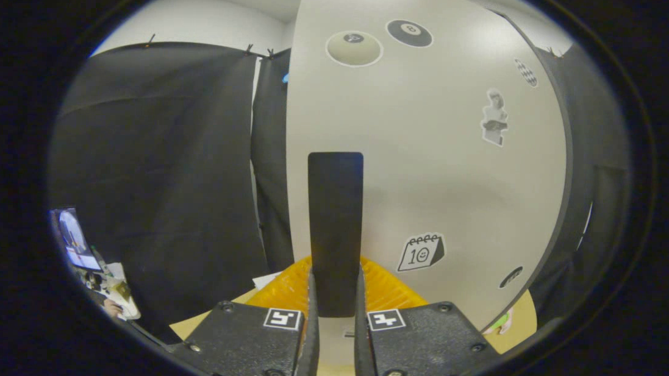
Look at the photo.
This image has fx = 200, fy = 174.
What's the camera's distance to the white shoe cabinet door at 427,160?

around 0.164 m

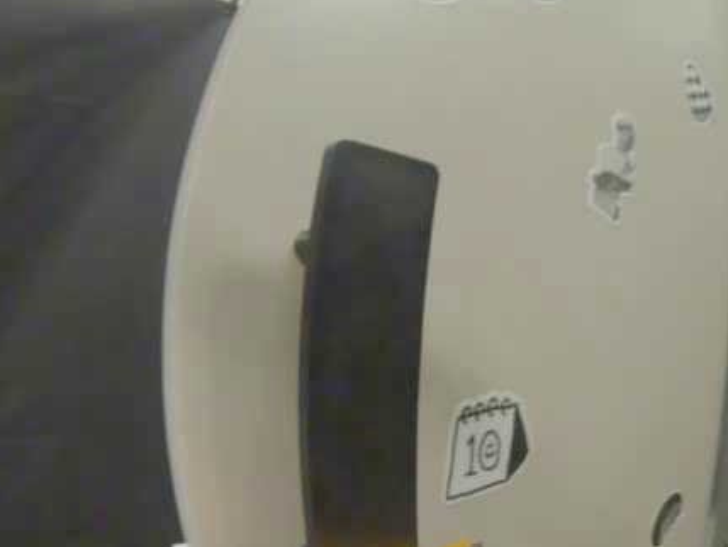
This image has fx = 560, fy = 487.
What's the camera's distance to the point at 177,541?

around 1.123 m

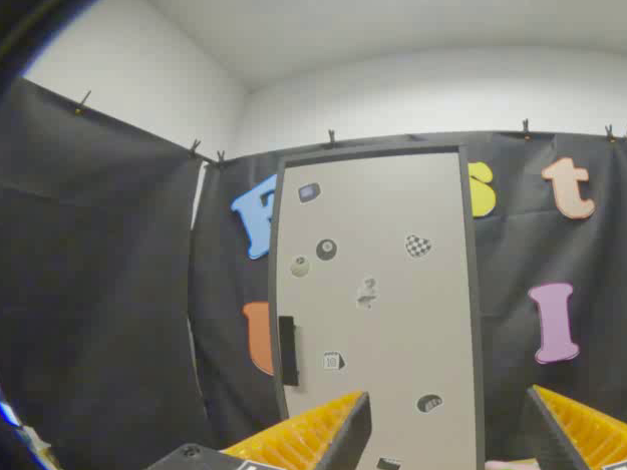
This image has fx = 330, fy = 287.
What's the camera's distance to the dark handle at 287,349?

around 0.586 m

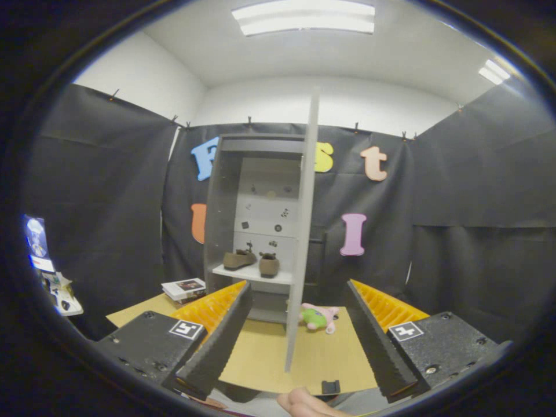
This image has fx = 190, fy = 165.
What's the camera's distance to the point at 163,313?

around 0.687 m

